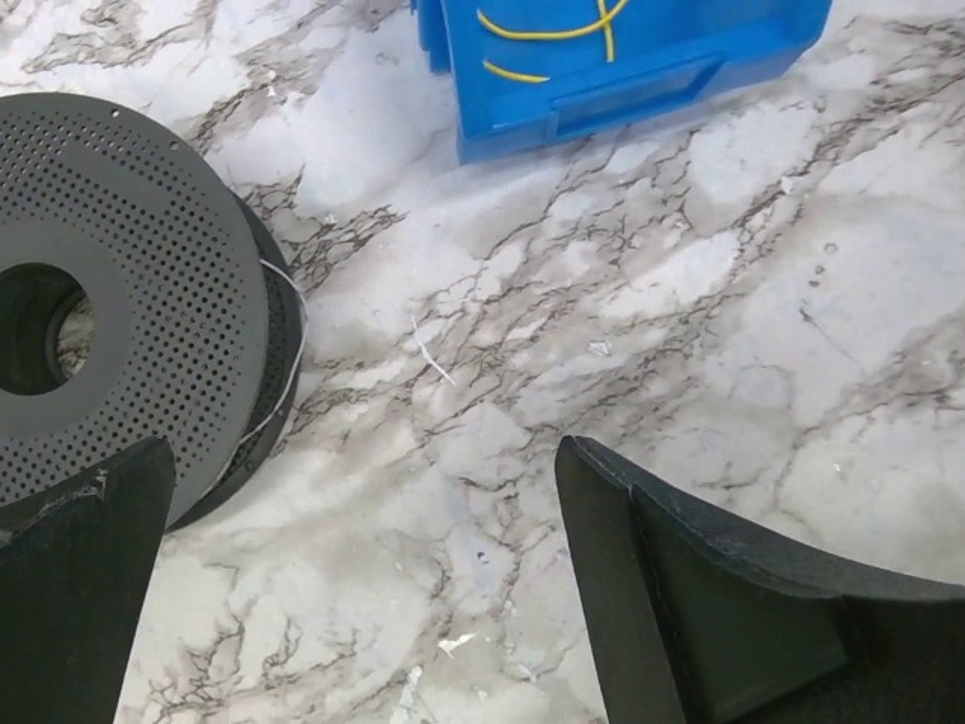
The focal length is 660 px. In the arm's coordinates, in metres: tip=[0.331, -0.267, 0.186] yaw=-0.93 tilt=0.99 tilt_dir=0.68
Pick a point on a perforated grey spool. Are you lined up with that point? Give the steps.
Perforated grey spool: pixel (41, 302)
Going straight down, the gripper lands at: (402, 450)
Error right in the image ~ -0.173 m
Error up in the image ~ 0.071 m
Image right, in the arm's axes = (cos(yaw), sin(yaw)) = (cos(-0.93), sin(-0.93)) = (0.598, -0.802)
Image up, in the arm's axes = (-sin(yaw), cos(yaw)) = (0.802, 0.598)
Move = error right * image right + error up * image up = -0.173 * (0.598, -0.802) + 0.071 * (0.802, 0.598) = (-0.047, 0.181) m
Goal = tip + move = (0.331, -0.267) + (-0.047, 0.181) = (0.284, -0.086) m
Distance to move = sqrt((-0.047)**2 + 0.181**2) = 0.187 m
Lined up (within 0.02 m)? 0.187 >= 0.02, so no
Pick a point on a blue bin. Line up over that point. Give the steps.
Blue bin: pixel (643, 83)
Going straight down, the gripper lands at: (402, 450)
Error right in the image ~ 0.106 m
Error up in the image ~ 0.153 m
Image right, in the arm's axes = (cos(yaw), sin(yaw)) = (cos(-0.93), sin(-0.93)) = (0.598, -0.802)
Image up, in the arm's axes = (-sin(yaw), cos(yaw)) = (0.802, 0.598)
Move = error right * image right + error up * image up = 0.106 * (0.598, -0.802) + 0.153 * (0.802, 0.598) = (0.186, 0.006) m
Goal = tip + move = (0.331, -0.267) + (0.186, 0.006) = (0.517, -0.261) m
Distance to move = sqrt(0.186**2 + 0.006**2) = 0.186 m
Lined up to begin with (within 0.02 m)? 0.186 >= 0.02, so no
